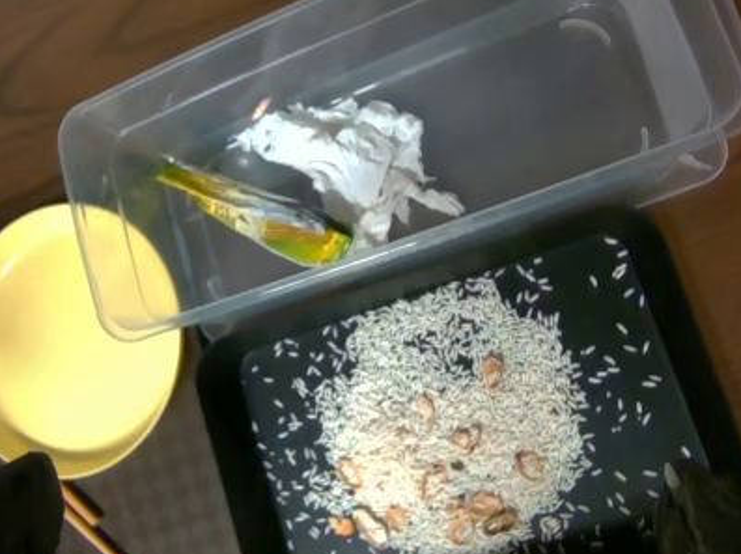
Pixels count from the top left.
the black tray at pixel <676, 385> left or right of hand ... right
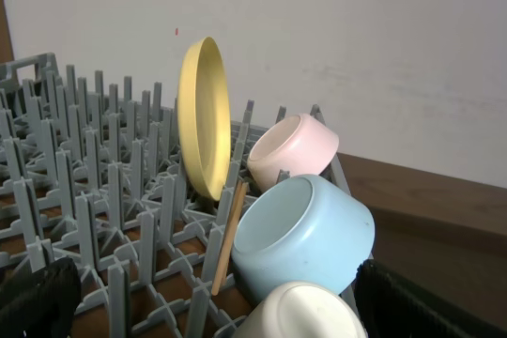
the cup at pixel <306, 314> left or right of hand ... right
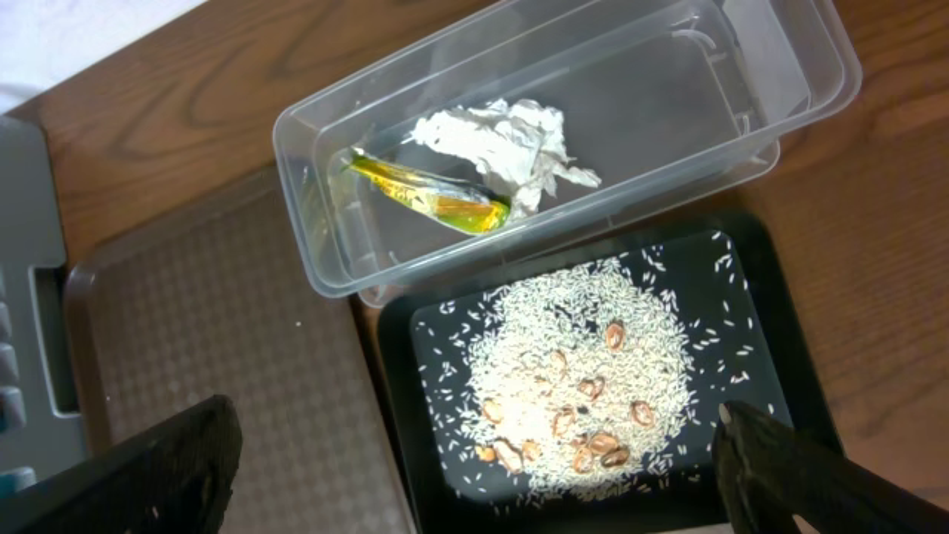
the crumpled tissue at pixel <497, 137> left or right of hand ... right
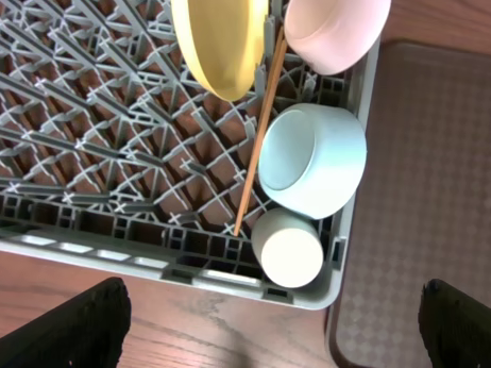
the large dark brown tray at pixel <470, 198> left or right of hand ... right
